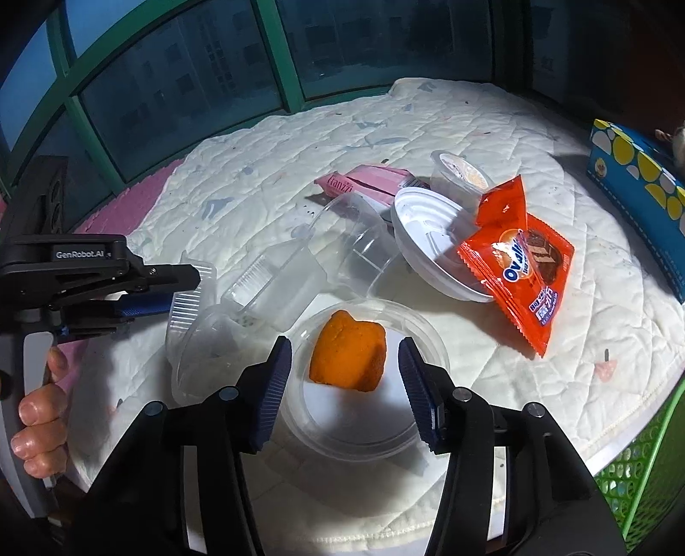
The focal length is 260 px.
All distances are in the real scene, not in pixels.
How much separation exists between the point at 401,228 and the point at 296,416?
124 mm

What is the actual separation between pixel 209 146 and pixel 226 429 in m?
0.63

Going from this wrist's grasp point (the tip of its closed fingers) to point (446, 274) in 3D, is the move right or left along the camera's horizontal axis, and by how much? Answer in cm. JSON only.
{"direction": "right", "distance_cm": 5.0}

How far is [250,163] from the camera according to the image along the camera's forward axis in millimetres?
381

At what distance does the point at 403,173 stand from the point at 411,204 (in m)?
0.08

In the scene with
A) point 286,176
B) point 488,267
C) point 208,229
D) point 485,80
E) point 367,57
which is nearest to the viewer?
point 488,267

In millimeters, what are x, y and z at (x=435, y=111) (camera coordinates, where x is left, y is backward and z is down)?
(-169, -399, -306)

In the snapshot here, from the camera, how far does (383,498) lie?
3.92 inches

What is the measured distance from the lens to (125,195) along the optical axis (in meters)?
0.53

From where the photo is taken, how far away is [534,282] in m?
0.13

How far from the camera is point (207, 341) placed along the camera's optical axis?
5.01 inches

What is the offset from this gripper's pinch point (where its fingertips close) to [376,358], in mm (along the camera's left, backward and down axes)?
(-16, -9, 8)

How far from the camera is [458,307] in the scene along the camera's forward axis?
0.16 m

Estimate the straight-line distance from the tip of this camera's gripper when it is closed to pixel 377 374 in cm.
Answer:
2.6

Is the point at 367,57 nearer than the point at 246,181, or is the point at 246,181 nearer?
the point at 246,181

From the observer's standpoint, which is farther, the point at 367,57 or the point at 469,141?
the point at 367,57

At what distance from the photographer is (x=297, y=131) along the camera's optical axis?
43.7 centimetres

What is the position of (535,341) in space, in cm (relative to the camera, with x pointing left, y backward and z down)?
(-11.3, -12.3, 3.8)

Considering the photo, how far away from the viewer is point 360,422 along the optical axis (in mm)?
130

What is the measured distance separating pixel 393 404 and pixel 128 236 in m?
0.39

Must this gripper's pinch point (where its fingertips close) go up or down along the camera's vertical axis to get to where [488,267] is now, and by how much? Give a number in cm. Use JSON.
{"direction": "up", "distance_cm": 4.1}

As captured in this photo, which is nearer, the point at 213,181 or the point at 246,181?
the point at 246,181

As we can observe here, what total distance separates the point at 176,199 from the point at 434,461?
479mm

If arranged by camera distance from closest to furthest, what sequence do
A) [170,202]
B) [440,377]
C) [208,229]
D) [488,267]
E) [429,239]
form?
[440,377] → [488,267] → [429,239] → [208,229] → [170,202]

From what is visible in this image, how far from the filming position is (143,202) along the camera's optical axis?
1.417 ft

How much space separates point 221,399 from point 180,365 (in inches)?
2.70

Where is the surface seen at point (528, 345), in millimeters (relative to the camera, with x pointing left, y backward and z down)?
(-115, -133, 44)
